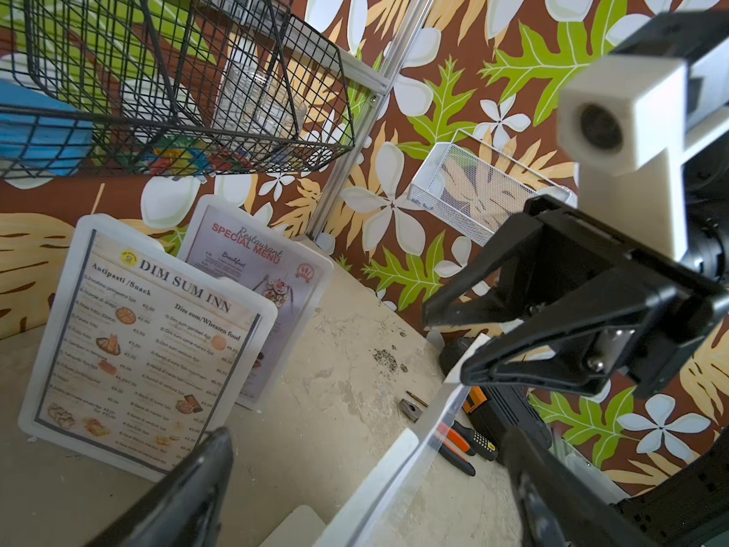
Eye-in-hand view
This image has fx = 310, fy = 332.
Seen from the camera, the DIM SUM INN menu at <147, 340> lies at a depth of 0.276 meters.
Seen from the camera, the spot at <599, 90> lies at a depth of 0.102 meters.
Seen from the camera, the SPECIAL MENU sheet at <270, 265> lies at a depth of 0.367 meters.
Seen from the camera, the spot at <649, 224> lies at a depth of 0.133 meters.
